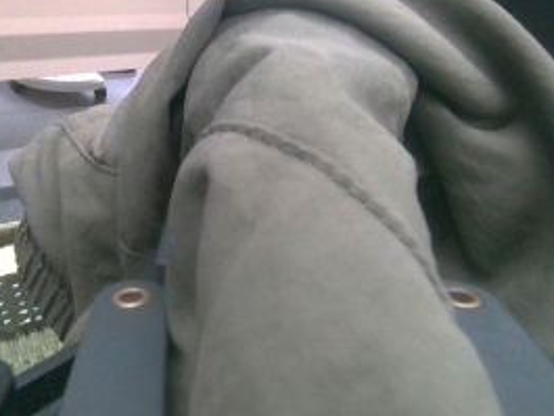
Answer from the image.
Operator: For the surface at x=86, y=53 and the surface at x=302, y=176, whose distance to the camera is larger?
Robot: The surface at x=86, y=53
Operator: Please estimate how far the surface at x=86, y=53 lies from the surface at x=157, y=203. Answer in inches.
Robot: 57.2 inches
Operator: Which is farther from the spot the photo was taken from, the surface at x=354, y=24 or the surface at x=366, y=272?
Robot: The surface at x=354, y=24
